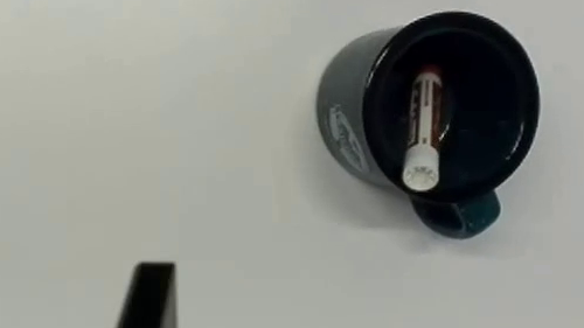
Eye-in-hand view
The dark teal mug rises 9.2cm from the table.
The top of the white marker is 11.0cm above the table.
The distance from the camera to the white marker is 44.4cm.
